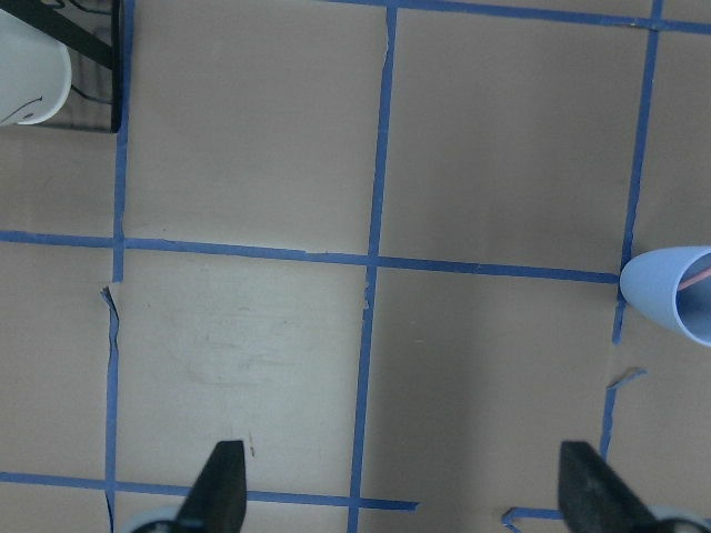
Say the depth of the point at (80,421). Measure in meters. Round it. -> That's 0.50 meters.
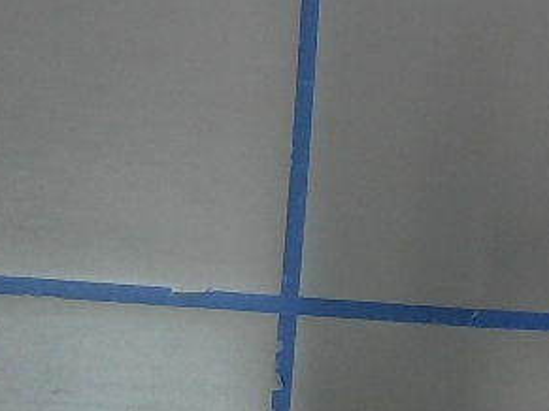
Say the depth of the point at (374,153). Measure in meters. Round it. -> That's 0.48 meters.
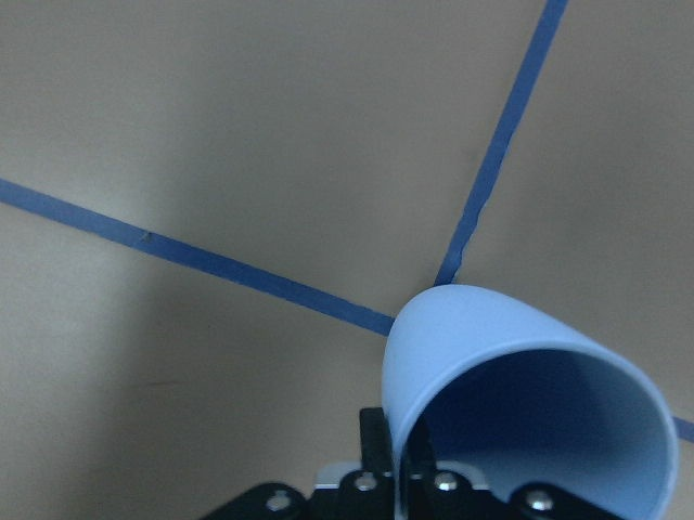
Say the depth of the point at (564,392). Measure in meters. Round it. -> That's 0.20 meters.
